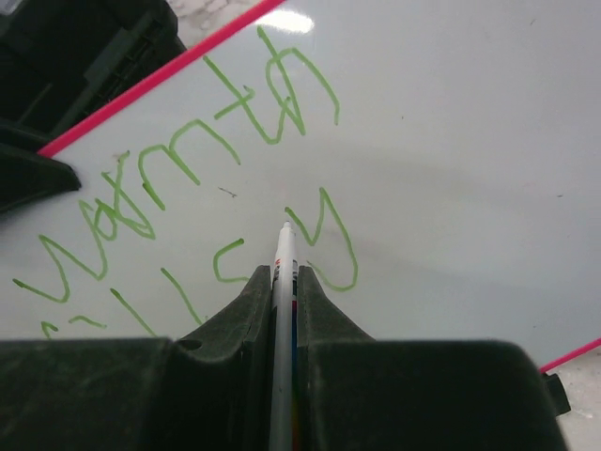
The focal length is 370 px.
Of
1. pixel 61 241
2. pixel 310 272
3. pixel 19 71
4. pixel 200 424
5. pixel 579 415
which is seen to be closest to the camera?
pixel 200 424

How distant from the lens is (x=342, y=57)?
0.598 feet

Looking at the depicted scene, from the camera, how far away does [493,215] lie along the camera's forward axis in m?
0.21

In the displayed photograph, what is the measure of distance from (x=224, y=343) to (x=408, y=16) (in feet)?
0.57

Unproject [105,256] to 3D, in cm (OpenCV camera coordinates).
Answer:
(-11.2, 1.6, 20.8)

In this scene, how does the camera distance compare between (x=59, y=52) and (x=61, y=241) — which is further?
(x=59, y=52)

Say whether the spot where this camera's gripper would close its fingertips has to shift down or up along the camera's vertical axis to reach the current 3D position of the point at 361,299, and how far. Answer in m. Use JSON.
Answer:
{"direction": "down", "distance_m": 0.024}

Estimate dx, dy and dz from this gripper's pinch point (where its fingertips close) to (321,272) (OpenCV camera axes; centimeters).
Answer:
(1.7, 0.7, 7.0)

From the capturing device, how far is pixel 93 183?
0.640ft

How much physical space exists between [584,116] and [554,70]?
32mm

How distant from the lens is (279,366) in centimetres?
9.5

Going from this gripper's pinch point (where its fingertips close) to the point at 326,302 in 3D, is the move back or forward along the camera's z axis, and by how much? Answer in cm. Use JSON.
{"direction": "back", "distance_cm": 4.3}

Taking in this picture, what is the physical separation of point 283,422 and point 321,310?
0.03 m

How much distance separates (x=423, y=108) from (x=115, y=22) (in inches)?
14.90

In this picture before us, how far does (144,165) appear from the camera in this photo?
194mm

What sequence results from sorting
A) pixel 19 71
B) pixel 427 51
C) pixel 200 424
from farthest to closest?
pixel 19 71 → pixel 427 51 → pixel 200 424

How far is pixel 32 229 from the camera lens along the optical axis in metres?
0.20

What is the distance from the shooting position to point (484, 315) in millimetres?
237

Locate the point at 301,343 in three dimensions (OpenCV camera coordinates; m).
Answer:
(0.000, 0.024, 0.076)

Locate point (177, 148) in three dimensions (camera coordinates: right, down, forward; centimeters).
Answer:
(-6.6, -4.1, 19.2)

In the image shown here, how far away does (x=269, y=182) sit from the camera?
201mm

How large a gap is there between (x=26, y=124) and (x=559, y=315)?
50.2 cm

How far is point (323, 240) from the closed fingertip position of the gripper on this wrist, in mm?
67

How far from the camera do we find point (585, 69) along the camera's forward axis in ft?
0.63

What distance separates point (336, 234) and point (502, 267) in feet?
0.35

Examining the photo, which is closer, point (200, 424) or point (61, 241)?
point (200, 424)

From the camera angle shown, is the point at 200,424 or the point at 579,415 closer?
the point at 200,424
